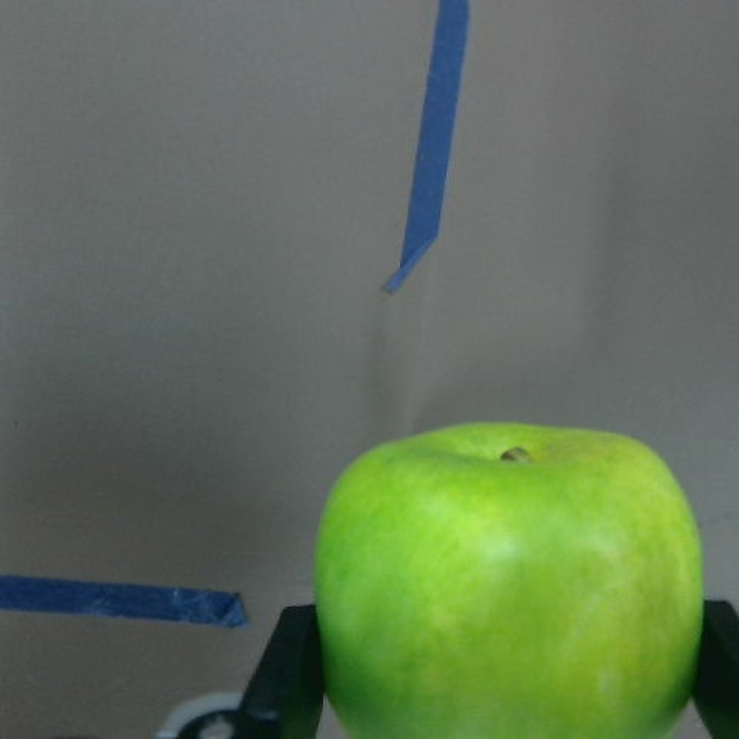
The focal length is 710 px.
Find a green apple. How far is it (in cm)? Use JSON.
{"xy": [508, 576], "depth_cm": 13.0}
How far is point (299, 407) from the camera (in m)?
0.211
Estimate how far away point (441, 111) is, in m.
0.212
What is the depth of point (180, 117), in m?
0.200
